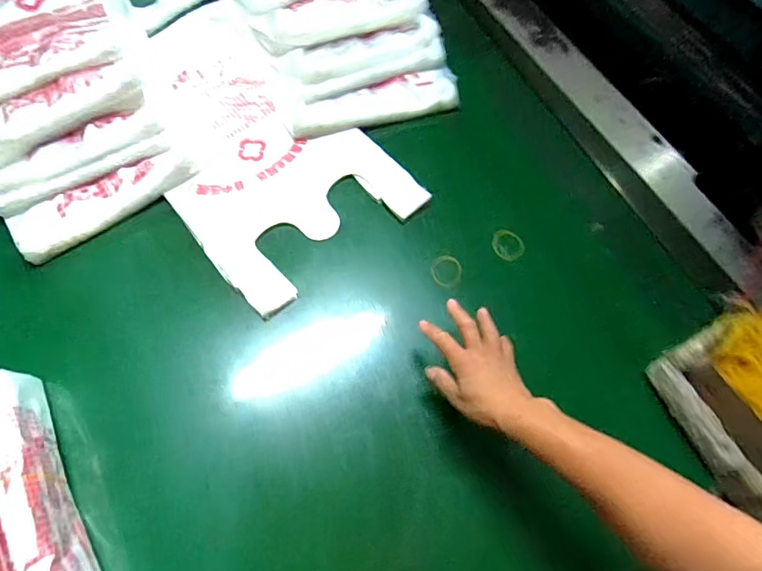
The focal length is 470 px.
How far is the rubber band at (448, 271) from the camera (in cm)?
65.6
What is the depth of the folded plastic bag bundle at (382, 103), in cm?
74.6
